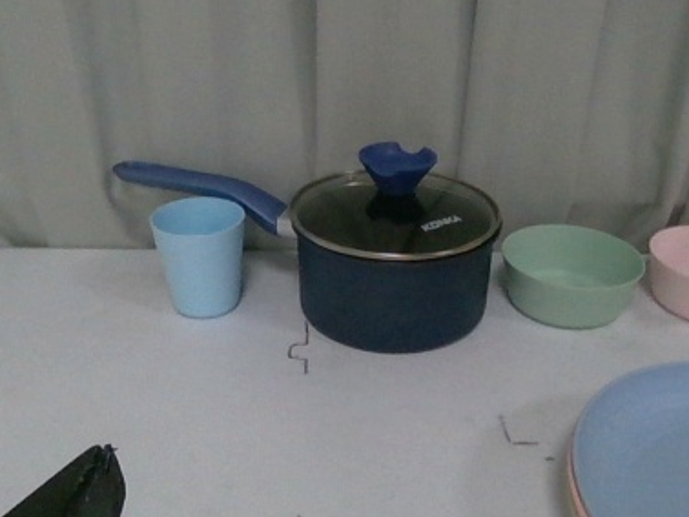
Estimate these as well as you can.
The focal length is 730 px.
the light blue plate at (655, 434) sideways correction (cm) ... right 19.5
depth at the light blue plate (cm) ... 46.2
